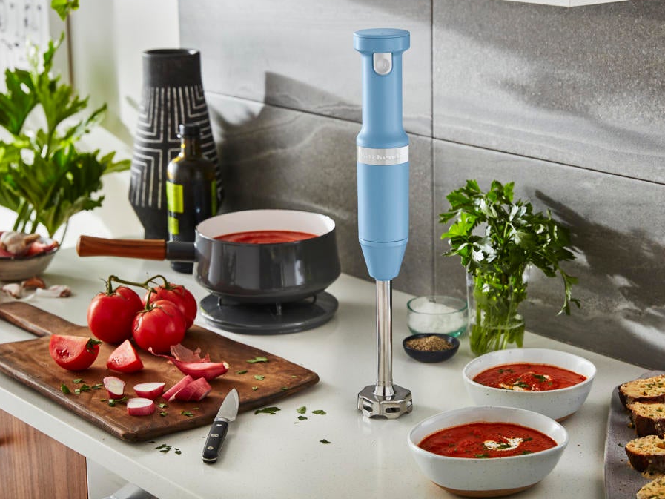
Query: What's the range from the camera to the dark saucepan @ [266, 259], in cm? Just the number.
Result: 201.0
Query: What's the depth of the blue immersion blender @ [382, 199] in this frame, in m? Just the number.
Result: 1.733
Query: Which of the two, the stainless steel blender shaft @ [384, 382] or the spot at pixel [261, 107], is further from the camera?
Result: spot at pixel [261, 107]
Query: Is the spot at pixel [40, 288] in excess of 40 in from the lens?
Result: yes
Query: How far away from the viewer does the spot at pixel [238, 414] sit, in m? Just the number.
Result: 1.808
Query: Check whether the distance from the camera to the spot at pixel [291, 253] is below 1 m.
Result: no
